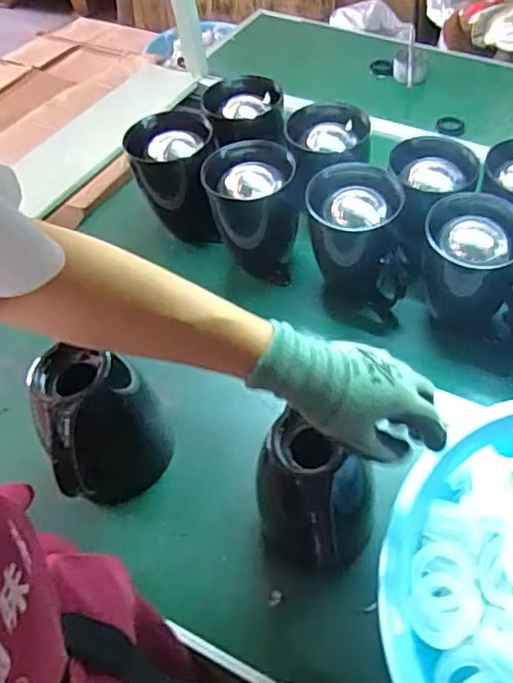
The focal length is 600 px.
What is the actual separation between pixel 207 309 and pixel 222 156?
19.17 inches

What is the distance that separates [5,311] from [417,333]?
597mm

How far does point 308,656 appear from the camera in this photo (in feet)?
2.154

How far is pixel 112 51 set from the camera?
2330 mm

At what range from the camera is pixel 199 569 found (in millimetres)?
722

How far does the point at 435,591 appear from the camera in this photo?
1.935ft

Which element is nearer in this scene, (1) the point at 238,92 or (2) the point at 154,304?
(2) the point at 154,304

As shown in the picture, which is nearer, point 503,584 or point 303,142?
point 503,584

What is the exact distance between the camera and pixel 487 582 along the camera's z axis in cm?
60.1

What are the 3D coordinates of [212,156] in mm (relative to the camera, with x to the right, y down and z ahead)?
(-61, -278, 868)

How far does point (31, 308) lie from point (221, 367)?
0.450 feet

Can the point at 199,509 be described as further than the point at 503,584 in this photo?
Yes

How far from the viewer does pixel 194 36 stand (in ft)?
4.215

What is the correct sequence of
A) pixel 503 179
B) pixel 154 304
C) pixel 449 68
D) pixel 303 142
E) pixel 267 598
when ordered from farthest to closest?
pixel 449 68 → pixel 303 142 → pixel 503 179 → pixel 267 598 → pixel 154 304

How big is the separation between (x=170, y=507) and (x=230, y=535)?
0.266ft

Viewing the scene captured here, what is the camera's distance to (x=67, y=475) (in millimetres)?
673

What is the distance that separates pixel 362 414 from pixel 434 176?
495 mm

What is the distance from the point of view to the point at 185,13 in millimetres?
1248

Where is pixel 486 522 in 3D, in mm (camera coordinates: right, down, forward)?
(239, 181, 617)

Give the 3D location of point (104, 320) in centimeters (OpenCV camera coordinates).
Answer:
(-10.4, -2.0, 45.0)

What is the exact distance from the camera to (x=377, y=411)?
46.3 cm

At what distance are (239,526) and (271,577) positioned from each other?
0.066 metres

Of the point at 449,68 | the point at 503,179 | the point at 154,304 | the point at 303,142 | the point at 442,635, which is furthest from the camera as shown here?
the point at 449,68
